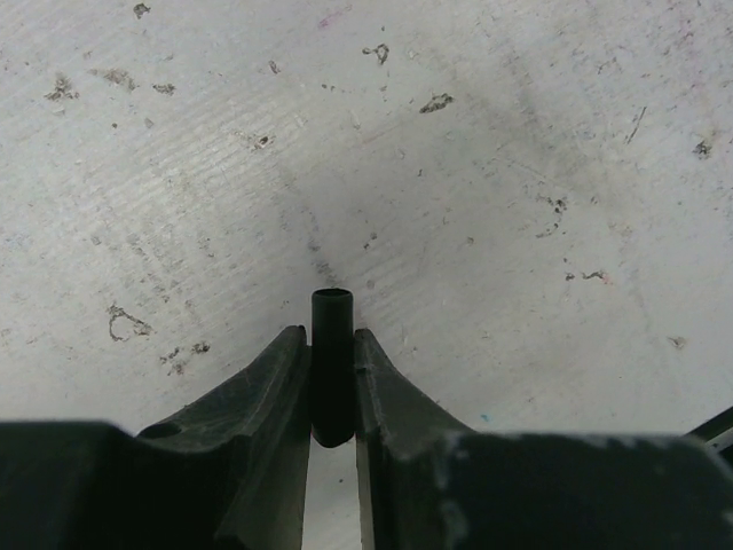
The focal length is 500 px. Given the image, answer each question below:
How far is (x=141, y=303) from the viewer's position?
156 millimetres

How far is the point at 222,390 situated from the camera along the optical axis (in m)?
0.094

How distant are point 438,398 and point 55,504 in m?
0.155

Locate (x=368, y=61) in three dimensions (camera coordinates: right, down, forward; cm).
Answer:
(0.0, -6.6, 15.3)

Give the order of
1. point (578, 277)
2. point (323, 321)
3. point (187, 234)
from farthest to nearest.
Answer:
point (578, 277) → point (187, 234) → point (323, 321)

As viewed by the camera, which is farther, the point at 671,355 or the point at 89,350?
the point at 671,355

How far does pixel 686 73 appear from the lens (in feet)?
0.555

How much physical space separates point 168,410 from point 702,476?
16.0cm

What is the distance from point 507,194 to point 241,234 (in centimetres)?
8.9

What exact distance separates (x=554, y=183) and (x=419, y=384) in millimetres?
82

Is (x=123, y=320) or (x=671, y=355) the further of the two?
(x=671, y=355)

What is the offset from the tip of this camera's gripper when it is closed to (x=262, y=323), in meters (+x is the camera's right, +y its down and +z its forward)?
(-0.023, -0.003, 0.014)

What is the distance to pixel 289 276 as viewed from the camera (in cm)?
16.1

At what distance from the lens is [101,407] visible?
6.27 inches

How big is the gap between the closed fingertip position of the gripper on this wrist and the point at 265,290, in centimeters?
2.9

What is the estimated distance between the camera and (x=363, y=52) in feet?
0.501

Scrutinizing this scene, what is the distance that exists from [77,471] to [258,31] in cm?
14.4

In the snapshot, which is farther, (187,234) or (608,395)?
(608,395)

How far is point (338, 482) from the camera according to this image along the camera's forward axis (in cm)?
17.7

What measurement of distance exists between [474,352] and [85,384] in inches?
5.18

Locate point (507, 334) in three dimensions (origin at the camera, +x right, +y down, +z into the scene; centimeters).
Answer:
(5.0, 2.1, 17.6)

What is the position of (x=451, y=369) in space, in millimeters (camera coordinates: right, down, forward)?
(30, 33, 175)

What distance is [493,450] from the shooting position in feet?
0.110

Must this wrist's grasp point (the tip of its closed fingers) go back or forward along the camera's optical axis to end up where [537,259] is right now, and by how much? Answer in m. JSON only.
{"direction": "forward", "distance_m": 0.024}

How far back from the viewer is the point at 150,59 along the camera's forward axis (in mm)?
144

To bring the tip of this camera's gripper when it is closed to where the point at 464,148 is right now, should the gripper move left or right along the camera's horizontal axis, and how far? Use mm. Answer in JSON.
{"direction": "right", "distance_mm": 43}

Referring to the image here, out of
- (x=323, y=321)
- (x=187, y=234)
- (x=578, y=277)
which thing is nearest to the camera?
(x=323, y=321)
